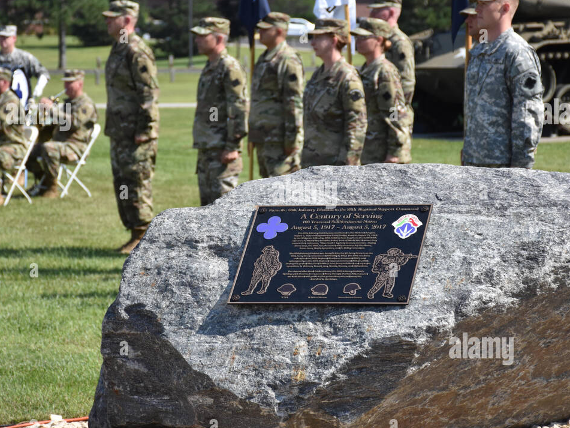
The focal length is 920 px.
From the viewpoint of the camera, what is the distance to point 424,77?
17.2 m

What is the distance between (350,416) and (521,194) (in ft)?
4.23

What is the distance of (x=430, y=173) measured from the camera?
444cm

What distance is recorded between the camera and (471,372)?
376 centimetres

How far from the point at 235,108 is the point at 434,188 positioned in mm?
4056

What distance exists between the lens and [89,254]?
8.87 m

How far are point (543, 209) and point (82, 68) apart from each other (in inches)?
1554

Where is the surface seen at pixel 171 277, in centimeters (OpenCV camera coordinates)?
(-49, 27, 397)

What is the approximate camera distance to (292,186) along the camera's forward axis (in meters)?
4.47

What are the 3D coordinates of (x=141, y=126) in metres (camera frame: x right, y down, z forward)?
(-1.34, -0.81, 8.62)

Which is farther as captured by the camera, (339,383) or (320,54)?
(320,54)

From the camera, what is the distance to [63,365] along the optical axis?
577cm

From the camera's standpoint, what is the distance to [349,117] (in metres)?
7.00

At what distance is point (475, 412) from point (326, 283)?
88 centimetres

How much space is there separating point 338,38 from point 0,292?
3.37 m

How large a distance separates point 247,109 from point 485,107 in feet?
10.5

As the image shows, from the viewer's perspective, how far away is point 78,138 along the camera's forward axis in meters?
12.4

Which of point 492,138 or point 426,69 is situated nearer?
point 492,138

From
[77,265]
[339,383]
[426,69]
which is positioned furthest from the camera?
[426,69]

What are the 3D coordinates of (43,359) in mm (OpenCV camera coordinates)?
(-1530, 919, 5879)

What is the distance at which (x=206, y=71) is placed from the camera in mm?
8221

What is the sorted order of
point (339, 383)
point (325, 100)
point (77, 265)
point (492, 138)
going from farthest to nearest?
point (77, 265) > point (325, 100) > point (492, 138) > point (339, 383)

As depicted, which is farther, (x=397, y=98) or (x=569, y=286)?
(x=397, y=98)
